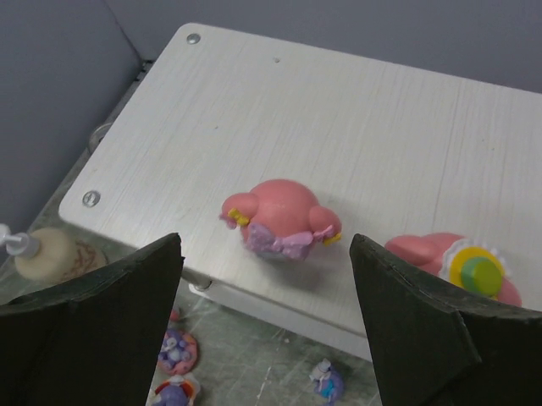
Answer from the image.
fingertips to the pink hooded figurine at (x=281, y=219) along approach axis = 9 mm
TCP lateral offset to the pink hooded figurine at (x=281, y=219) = Right 7 mm
